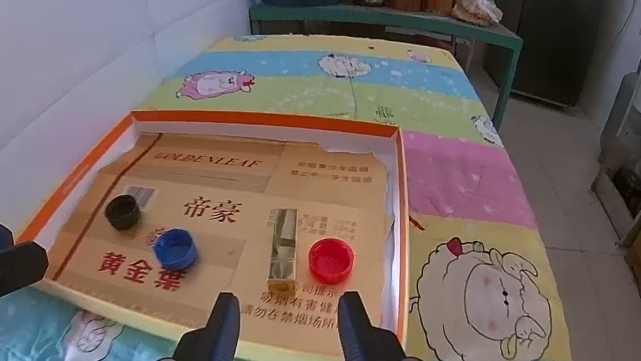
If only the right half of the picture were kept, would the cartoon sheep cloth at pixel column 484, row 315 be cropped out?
no
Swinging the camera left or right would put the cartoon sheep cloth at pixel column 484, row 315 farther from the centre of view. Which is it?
left
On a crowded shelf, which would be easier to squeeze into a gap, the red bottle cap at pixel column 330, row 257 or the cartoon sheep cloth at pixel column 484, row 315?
the red bottle cap
